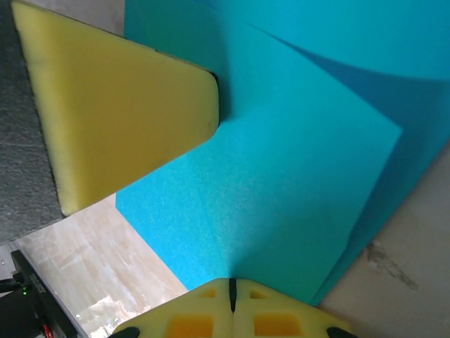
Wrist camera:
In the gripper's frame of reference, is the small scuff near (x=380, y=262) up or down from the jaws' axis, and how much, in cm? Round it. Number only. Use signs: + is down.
-3
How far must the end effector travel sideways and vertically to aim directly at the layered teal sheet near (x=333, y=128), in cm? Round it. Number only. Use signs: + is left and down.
-2, -6
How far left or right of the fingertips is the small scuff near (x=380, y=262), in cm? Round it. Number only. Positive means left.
-3
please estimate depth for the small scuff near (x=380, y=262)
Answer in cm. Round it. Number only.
6
